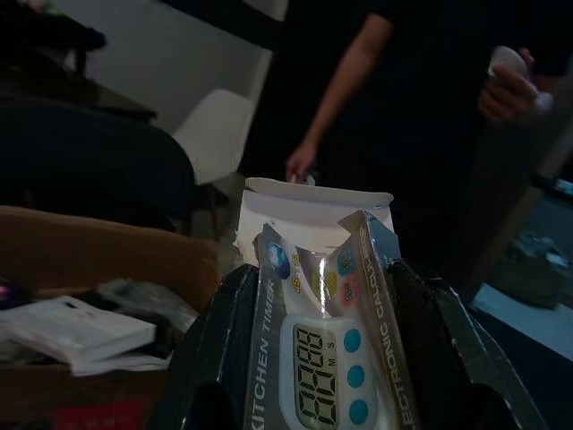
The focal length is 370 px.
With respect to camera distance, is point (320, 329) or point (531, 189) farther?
point (531, 189)

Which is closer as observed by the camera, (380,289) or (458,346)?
(458,346)

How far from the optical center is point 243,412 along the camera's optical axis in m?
0.077

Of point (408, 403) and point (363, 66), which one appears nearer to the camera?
point (408, 403)

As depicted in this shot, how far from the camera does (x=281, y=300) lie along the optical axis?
0.104m

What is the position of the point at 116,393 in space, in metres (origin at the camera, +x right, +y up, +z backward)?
(-0.166, -0.170, -0.343)

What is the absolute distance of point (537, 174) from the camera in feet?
3.164

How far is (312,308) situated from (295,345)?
0.051 ft

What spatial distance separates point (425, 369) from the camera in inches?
2.92

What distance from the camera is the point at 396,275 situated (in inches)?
3.57

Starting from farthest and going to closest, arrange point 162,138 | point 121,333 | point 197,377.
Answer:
point 162,138 > point 121,333 > point 197,377

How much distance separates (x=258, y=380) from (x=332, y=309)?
34mm

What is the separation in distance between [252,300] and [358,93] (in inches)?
34.84

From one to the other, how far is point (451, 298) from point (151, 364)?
33.8 centimetres

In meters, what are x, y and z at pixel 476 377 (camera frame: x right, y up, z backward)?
(0.032, -0.028, -0.062)

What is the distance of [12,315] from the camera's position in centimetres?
38.1

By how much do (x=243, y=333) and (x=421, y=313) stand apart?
38 millimetres

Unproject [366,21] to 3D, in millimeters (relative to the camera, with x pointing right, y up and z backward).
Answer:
(181, 465, -878)

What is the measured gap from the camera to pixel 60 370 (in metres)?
0.308

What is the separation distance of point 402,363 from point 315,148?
34.45 inches

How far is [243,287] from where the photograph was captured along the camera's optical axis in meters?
0.087

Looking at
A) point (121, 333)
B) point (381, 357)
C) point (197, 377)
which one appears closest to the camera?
point (197, 377)

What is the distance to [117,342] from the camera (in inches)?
13.90
